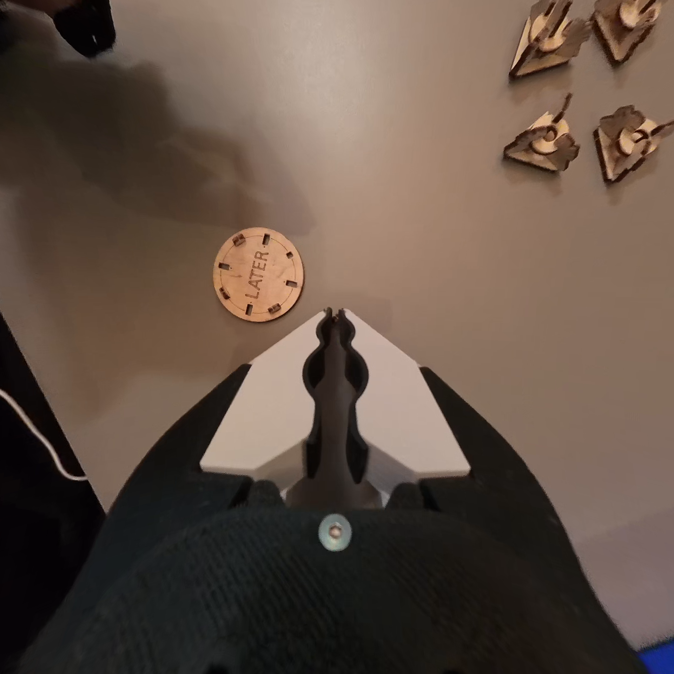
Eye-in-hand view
Query: please estimate depth for the spot at pixel (x=553, y=544)
Round it. Write numbers in words.
Result: Five centimetres
Query: please estimate depth for the spot at pixel (x=614, y=323)
Round it. Write numbers in words.
Result: Fifteen centimetres
Query: please estimate depth for the spot at pixel (x=255, y=180)
Round it. Write numbers in words.
Result: Sixteen centimetres
Query: please estimate depth for the spot at pixel (x=530, y=32)
Round it. Write numbers in words.
Result: Fourteen centimetres
Query: please estimate depth for the spot at pixel (x=136, y=119)
Round it. Write numbers in words.
Result: Seventeen centimetres
